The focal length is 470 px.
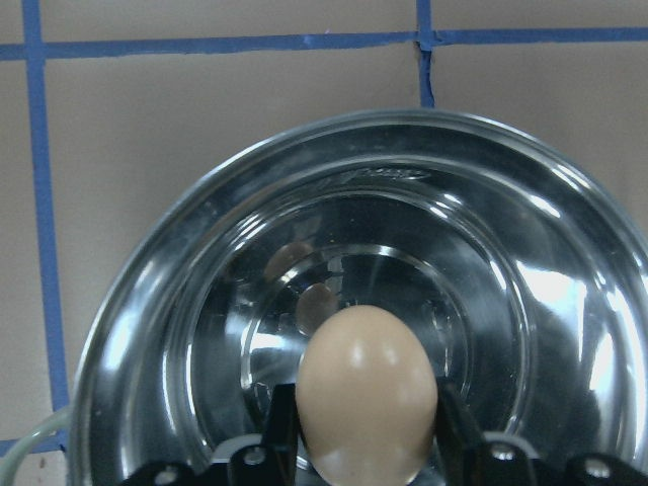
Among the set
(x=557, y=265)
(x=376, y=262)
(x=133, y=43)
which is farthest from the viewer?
(x=133, y=43)

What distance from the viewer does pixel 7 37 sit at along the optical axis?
27.8 cm

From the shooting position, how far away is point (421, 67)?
30.9 cm

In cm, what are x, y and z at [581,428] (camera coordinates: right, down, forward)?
(11.8, 8.5, 21.7)

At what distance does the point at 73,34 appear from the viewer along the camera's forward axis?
0.927 ft

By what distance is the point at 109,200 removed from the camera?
0.288 metres

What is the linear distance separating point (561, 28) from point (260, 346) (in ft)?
0.950

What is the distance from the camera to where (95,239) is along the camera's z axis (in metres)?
0.288

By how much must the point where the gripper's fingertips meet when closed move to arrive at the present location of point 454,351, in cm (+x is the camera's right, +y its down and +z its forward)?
(6.1, 0.4, 11.1)

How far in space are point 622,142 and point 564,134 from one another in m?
0.044

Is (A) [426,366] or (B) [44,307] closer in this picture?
(A) [426,366]

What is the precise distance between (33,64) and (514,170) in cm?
27.9

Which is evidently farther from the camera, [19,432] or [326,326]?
[19,432]

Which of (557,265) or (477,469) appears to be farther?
(557,265)

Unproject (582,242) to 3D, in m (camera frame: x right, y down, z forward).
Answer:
(0.106, -0.001, 0.194)

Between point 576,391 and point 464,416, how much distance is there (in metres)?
0.119

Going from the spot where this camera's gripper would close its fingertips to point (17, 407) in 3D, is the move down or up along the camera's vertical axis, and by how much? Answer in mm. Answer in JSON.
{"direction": "down", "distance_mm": 42}

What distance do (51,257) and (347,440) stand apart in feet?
0.769

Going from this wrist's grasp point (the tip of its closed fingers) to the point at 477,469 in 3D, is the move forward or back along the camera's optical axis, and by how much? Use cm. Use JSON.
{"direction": "back", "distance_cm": 5.2}

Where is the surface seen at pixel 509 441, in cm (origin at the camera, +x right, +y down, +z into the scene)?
(4.8, 5.1, 12.2)

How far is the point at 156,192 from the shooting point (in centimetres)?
29.1

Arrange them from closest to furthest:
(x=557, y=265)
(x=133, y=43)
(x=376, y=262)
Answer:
(x=557, y=265), (x=376, y=262), (x=133, y=43)

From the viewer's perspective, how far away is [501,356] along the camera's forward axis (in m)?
0.256

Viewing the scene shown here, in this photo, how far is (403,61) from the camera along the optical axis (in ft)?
1.008

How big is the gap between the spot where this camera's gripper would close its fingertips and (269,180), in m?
0.090

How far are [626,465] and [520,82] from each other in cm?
27.3

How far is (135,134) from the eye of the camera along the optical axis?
0.947ft
